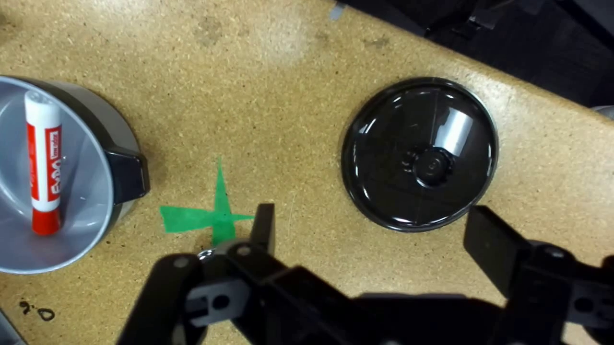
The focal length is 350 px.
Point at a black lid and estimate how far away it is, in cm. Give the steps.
Pixel: (420, 145)
Edge pixels: (362, 211), (476, 97)
Apparent size = sqrt((476 - 362)^2 + (211 - 97)^2) = 161 px
True size ≈ 12.1 cm
Distance = focal length * true size / apparent size = 350 * 12.1 / 161 = 26.3 cm
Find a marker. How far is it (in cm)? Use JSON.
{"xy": [43, 119], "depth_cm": 20.9}
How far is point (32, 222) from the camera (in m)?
0.259
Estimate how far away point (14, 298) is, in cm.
29.8
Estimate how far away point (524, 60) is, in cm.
97.7
